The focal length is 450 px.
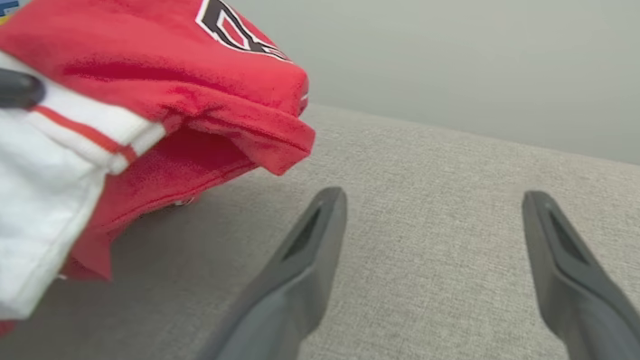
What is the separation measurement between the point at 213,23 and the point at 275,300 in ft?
0.527

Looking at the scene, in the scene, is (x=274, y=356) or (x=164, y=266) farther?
(x=164, y=266)

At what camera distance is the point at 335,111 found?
446 millimetres

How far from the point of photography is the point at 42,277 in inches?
5.68

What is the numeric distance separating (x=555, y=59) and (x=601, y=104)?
0.280 ft

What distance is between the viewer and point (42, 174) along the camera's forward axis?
5.91 inches

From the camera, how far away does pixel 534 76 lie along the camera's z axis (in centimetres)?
53.4

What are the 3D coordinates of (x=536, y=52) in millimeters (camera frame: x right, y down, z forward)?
(273, -164, 517)

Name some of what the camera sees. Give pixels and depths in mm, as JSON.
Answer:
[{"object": "garment", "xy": [139, 45], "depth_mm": 169}]

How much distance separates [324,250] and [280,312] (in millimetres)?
17

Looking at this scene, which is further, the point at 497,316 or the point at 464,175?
the point at 464,175

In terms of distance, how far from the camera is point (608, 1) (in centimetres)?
44.3

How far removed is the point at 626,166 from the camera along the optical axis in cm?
34.4

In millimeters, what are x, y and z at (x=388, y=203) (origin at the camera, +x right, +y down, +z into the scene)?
(47, 17, 304)

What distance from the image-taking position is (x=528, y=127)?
57.5cm

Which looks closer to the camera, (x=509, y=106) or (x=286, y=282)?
(x=286, y=282)

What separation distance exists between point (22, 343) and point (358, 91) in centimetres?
53.8

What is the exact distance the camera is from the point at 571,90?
518 mm
